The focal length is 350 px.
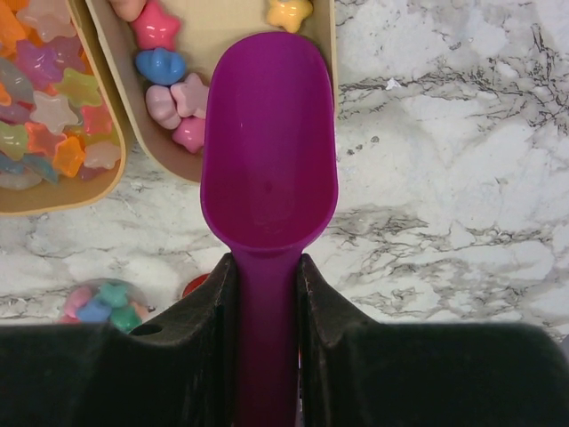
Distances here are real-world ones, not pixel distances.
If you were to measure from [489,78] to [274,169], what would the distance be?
17.3 cm

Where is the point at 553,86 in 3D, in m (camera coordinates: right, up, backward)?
(0.186, 0.090, -0.241)

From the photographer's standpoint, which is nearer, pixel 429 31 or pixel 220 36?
pixel 220 36

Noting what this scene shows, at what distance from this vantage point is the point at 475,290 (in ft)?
1.194

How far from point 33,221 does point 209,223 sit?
0.172 metres

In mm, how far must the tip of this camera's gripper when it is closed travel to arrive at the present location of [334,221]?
136

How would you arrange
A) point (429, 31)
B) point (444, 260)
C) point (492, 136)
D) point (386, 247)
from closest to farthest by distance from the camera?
point (429, 31)
point (492, 136)
point (386, 247)
point (444, 260)

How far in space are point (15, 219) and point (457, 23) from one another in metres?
0.308

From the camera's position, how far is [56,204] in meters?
0.185

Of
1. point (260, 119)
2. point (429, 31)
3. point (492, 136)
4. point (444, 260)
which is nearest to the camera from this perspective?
point (260, 119)

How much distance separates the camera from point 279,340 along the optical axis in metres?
0.128

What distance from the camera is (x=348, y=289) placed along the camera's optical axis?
0.328 meters

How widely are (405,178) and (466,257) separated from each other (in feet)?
0.408

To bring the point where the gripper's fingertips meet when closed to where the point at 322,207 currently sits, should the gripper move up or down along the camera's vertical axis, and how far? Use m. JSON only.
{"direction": "up", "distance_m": 0.023}

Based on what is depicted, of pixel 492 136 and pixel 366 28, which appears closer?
pixel 366 28

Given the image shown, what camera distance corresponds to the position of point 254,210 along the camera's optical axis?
0.148 meters

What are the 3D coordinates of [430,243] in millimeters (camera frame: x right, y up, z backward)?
(128, -24, -311)

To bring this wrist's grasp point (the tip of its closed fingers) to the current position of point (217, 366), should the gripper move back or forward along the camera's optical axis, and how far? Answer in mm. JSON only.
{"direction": "back", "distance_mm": 66}

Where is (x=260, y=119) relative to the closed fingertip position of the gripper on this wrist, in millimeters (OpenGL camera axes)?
(-7, 64, -13)

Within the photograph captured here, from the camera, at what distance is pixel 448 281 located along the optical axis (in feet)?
1.139

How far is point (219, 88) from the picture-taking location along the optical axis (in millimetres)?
158

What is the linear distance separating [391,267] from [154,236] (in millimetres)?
207

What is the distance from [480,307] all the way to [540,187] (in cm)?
15.4

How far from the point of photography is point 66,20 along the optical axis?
151mm

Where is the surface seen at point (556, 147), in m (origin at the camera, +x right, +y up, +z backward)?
(0.212, 0.054, -0.271)

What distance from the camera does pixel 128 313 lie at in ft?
0.875

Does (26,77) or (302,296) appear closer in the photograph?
(302,296)
